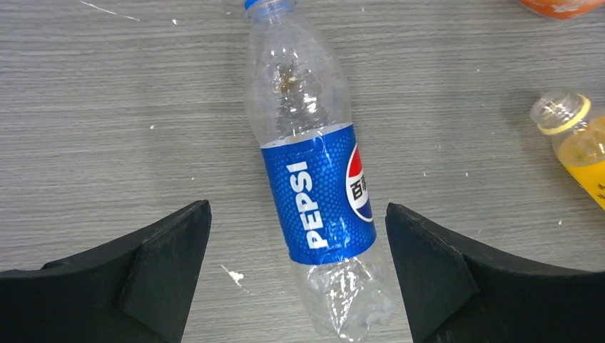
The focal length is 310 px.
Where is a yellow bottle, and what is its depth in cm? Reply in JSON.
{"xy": [570, 121], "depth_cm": 19.9}
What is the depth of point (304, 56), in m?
0.17
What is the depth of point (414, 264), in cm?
11.3
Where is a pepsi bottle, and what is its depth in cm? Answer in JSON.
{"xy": [297, 86], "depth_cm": 17.6}
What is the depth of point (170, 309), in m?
0.11
